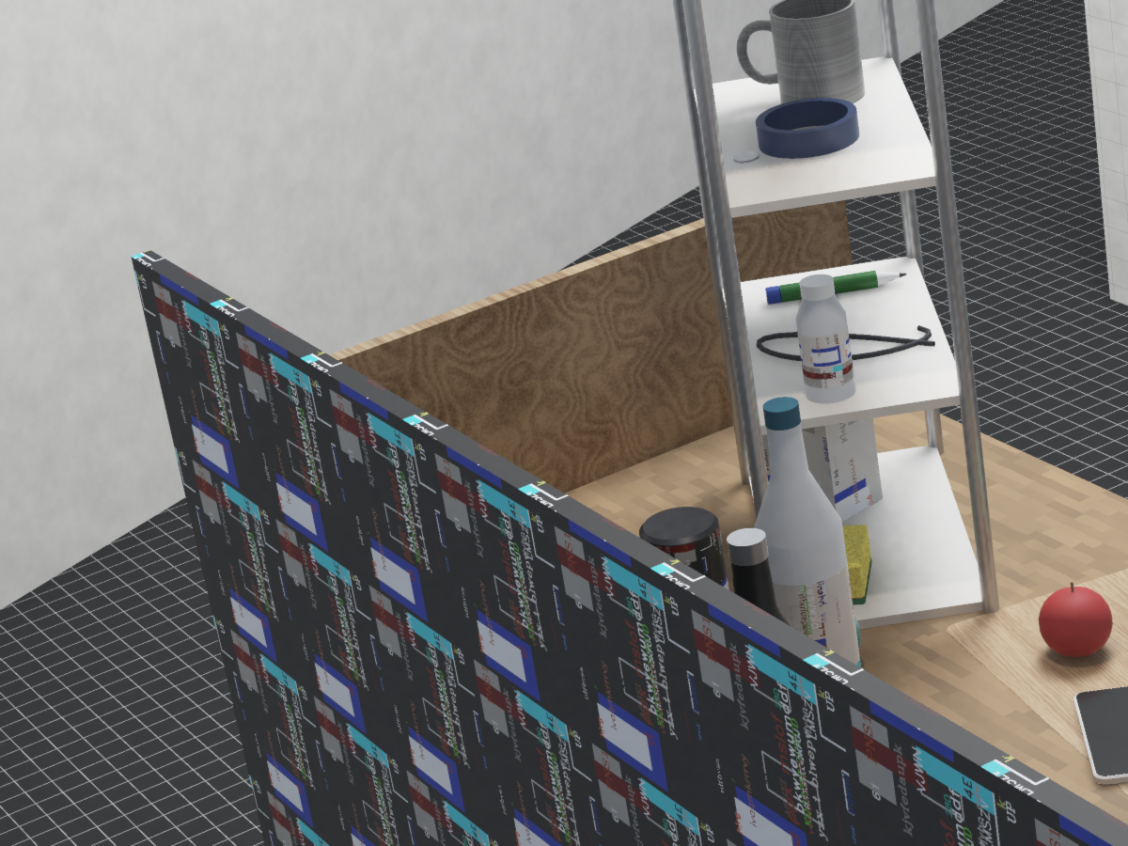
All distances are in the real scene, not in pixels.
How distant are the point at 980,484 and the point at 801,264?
56.0 centimetres

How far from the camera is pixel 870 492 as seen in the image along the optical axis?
9.829 ft

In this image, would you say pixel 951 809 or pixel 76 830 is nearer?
pixel 951 809

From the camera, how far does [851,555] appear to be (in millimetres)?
2823

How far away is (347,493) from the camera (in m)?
2.57

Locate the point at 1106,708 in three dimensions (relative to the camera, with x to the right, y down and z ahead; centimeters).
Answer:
(46.0, 24.2, 258.7)

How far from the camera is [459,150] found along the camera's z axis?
5.54m

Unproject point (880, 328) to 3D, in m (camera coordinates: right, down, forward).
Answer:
(0.297, -0.089, 2.868)

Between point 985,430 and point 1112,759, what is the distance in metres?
2.40

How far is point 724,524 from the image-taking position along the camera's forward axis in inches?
119.45

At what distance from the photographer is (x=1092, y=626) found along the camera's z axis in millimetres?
2656

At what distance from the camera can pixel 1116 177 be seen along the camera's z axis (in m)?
5.14

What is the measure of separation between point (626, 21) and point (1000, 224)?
821 mm

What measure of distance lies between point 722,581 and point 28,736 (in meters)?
1.90

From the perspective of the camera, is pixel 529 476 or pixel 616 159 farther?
pixel 616 159

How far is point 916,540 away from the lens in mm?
2920
